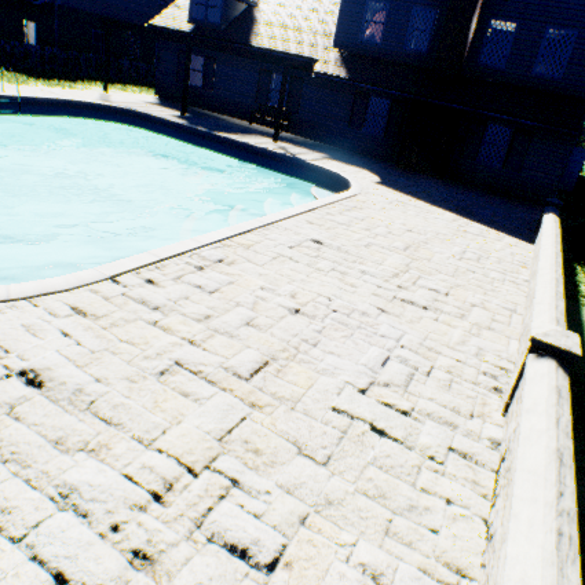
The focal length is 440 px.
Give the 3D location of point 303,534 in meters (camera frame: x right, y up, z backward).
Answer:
(0.10, -1.58, -3.14)

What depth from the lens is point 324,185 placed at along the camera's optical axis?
14.5 m

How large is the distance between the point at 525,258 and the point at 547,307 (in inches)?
196

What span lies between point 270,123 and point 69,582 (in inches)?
796

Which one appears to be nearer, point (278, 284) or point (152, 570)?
point (152, 570)

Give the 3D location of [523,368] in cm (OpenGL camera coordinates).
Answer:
(226, -73, -418)

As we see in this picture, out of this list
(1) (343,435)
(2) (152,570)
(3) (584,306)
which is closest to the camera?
(2) (152,570)

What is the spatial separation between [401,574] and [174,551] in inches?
55.9

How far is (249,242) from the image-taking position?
7.46m

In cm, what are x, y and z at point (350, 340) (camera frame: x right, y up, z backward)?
(71, -55, -528)

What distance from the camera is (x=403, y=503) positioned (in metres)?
3.44

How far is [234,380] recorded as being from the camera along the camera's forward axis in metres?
4.38

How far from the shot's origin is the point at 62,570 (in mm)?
2805

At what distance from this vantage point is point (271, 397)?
167 inches

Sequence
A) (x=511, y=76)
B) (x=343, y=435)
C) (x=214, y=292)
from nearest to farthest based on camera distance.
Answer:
(x=343, y=435) < (x=214, y=292) < (x=511, y=76)

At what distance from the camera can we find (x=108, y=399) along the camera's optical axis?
13.0 ft

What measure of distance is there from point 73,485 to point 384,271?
208 inches

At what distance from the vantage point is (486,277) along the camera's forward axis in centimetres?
787

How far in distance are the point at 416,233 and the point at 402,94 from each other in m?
8.69

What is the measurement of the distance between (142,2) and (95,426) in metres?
33.8

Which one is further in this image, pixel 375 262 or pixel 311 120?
pixel 311 120

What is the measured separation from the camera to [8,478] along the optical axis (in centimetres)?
325

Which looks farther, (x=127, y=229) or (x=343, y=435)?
(x=127, y=229)
